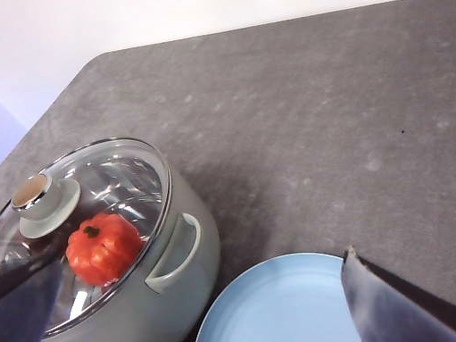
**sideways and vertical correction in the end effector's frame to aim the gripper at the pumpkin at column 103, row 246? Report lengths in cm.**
Left by 10.3 cm and down by 14.0 cm.

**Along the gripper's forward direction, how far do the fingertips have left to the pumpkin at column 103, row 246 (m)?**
0.251 m.

